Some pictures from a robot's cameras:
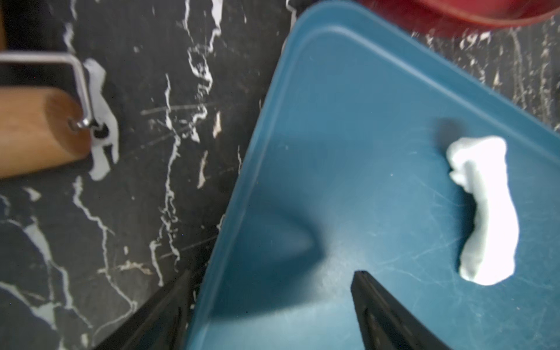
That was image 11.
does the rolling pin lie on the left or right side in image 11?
Left
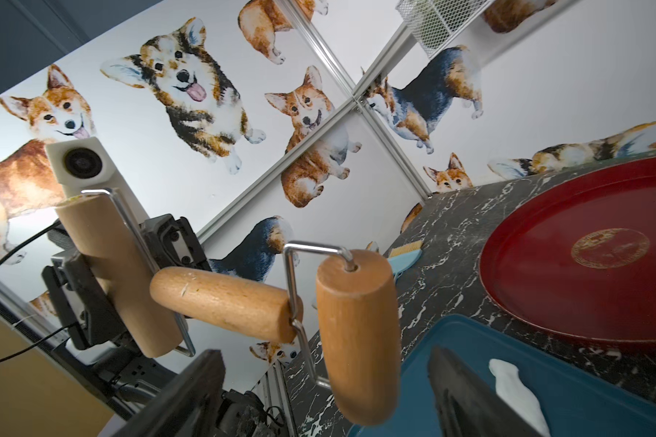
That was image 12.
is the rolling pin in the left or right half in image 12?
Left
